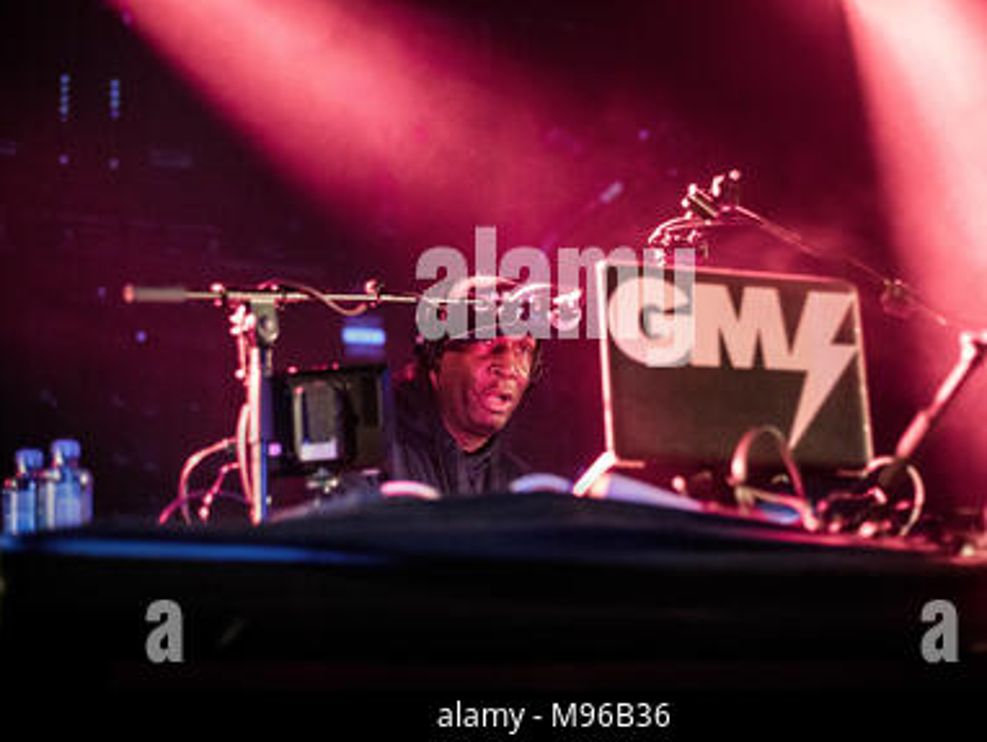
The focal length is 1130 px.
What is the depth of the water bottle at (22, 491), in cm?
352.1
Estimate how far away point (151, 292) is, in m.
1.84
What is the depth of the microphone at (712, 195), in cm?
221.7
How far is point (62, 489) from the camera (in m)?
3.53
